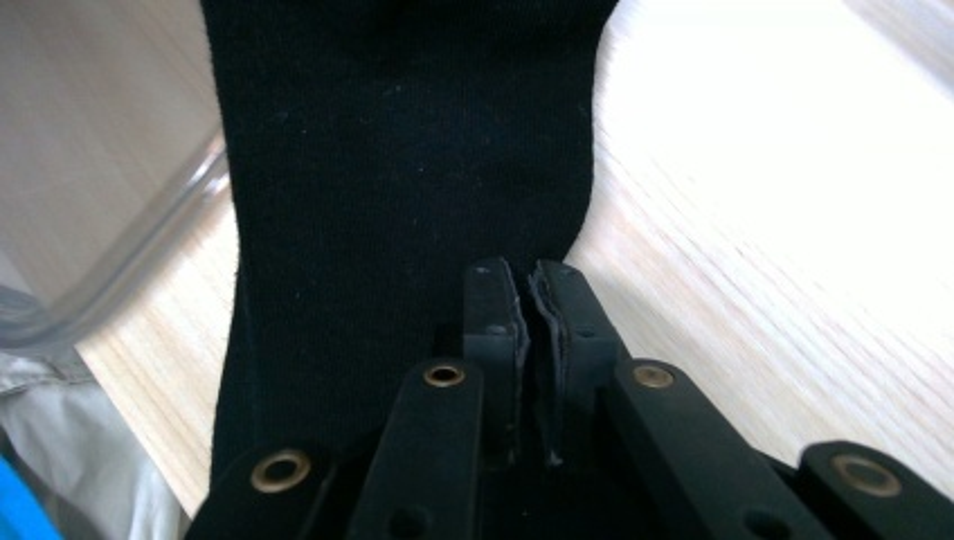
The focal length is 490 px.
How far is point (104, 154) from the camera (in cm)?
13.8
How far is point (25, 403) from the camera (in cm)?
19.5
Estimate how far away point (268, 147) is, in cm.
10.7
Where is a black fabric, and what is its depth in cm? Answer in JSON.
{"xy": [406, 106], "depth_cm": 10.4}
